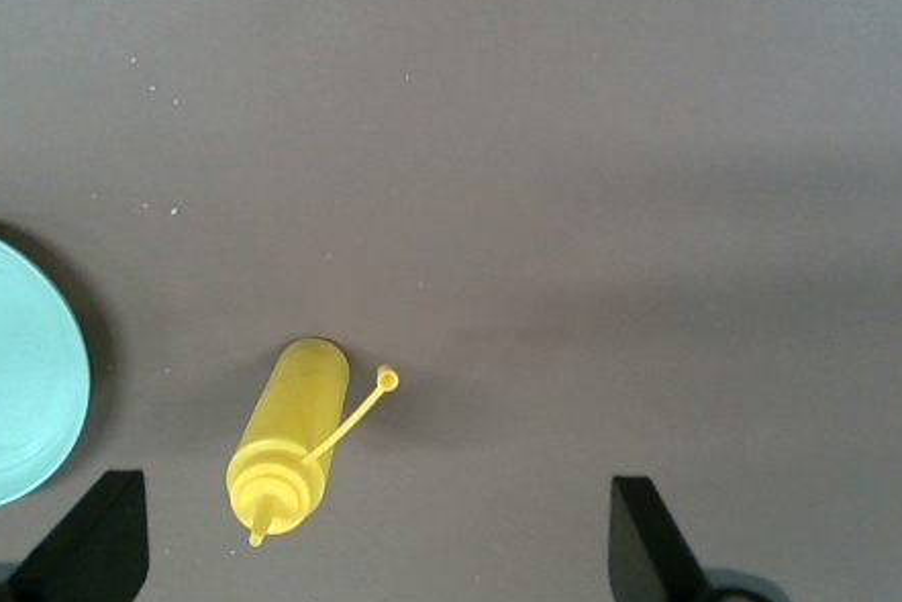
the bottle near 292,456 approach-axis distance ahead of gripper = 21.0cm
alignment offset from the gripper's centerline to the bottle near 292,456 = 5.7cm left, 8.8cm down
